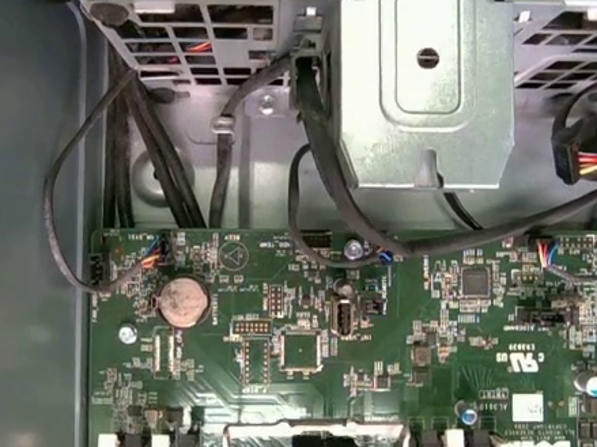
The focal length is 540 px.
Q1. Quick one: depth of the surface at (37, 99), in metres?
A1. 0.18 metres

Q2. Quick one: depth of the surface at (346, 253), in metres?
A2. 0.23 metres

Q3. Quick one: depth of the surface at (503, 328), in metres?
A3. 0.23 metres

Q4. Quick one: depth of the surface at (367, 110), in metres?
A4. 0.15 metres

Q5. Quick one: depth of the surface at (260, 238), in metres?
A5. 0.23 metres

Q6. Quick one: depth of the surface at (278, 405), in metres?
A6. 0.22 metres

